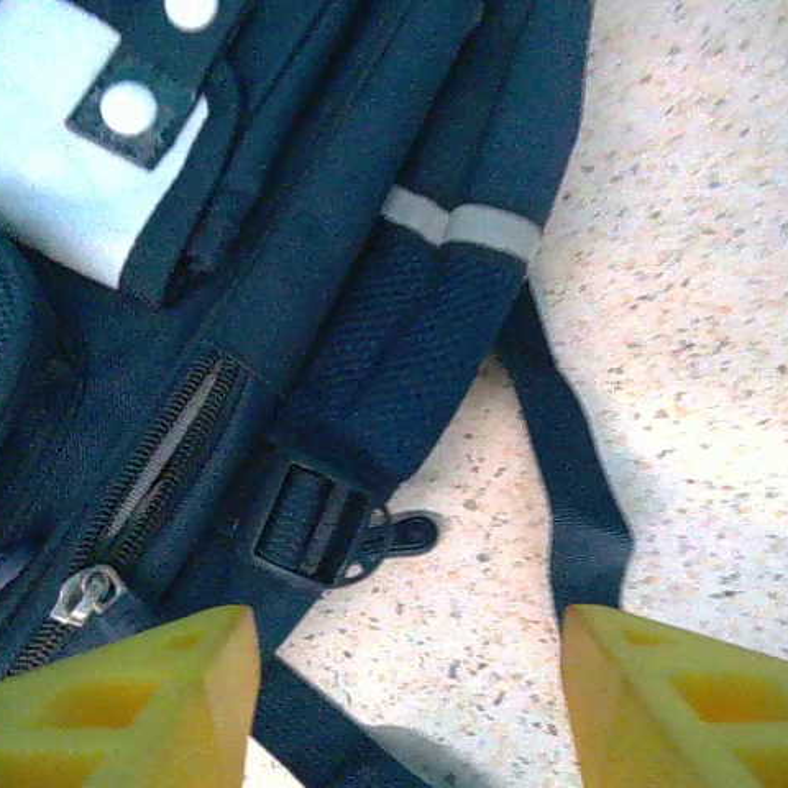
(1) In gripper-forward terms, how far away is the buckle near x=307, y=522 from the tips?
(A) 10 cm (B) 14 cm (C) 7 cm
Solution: (C) 7 cm
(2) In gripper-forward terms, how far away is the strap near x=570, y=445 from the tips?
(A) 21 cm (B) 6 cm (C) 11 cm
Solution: (C) 11 cm
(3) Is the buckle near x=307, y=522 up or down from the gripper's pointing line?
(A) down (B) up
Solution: (A) down
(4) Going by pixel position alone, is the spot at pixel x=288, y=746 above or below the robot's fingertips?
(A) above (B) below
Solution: (B) below
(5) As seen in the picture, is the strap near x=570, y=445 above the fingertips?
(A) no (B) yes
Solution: (B) yes
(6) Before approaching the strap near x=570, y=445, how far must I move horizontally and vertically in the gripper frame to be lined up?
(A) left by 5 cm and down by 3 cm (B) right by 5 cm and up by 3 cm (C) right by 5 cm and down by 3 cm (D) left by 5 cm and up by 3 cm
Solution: (C) right by 5 cm and down by 3 cm
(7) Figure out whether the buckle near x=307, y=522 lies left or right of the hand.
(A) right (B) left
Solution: (B) left
